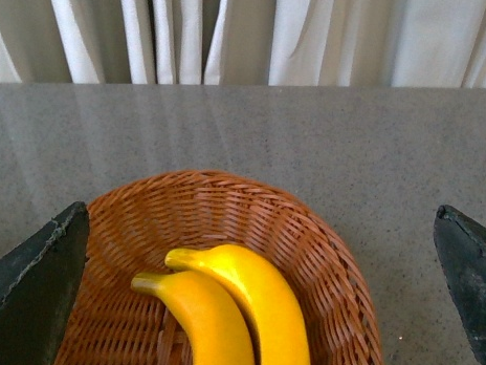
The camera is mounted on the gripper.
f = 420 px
[request] Before grasping the glossy yellow banana at (261,291), does the gripper need to go left? True or false?
[reply] false
[request] Before grasping the wicker basket at (118,327), does the gripper need to go left? True or false?
[reply] true
[request] Please tell me the depth of the glossy yellow banana at (261,291) as seen from the camera.
[reply] 282 mm
[request] What's the depth of the wicker basket at (118,327) in this frame?
[reply] 304 mm
